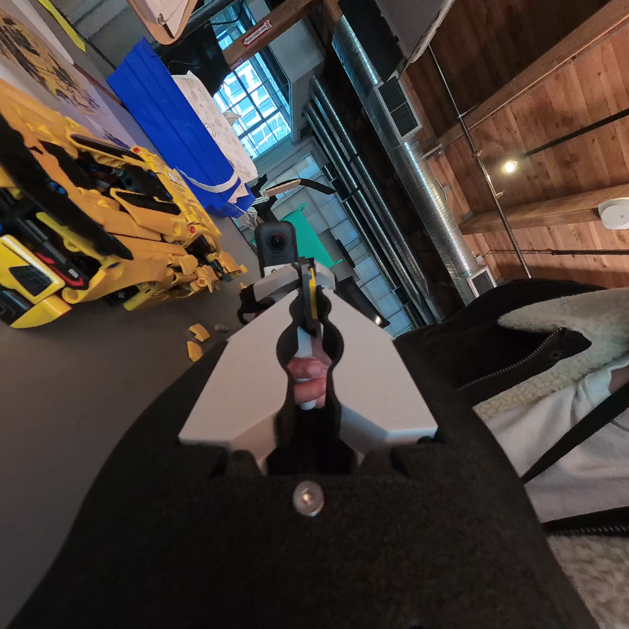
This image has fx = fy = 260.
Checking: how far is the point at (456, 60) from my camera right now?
292.0 centimetres.
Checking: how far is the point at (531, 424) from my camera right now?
25.4 centimetres.
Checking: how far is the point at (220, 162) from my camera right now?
51.4 centimetres.
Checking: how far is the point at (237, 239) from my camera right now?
71.2 centimetres.
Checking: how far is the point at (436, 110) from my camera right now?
356.2 centimetres.
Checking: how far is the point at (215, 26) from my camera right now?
448.9 centimetres.
